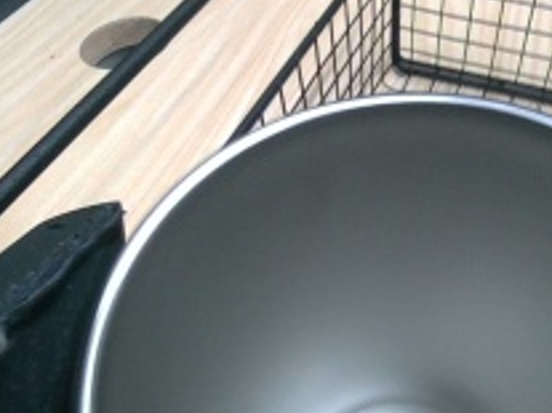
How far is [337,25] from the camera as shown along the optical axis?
1.043ft

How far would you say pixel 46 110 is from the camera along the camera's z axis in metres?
0.30

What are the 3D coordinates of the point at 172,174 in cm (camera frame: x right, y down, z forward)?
(-4.4, -1.4, 26.0)

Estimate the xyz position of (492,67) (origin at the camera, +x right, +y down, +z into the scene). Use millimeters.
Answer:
(107, -69, 275)

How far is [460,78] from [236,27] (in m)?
0.13

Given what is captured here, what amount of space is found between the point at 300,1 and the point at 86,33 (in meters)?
0.12

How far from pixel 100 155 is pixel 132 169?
20 mm

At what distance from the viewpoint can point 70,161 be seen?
274 millimetres

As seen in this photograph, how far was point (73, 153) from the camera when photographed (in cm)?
27.7

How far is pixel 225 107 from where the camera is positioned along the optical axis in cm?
28.3

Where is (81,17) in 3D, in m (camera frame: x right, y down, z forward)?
(-0.114, -0.112, 0.354)

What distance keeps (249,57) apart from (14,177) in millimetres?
230

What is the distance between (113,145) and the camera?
0.28 meters

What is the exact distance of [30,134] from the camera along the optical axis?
0.29 m

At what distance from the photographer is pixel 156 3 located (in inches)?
13.92

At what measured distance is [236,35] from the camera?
1.058ft
